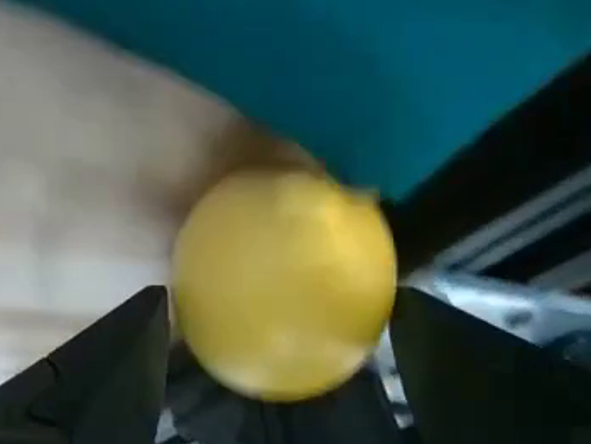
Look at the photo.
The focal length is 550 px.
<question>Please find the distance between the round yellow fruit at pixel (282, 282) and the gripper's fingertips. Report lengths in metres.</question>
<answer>0.018 metres</answer>
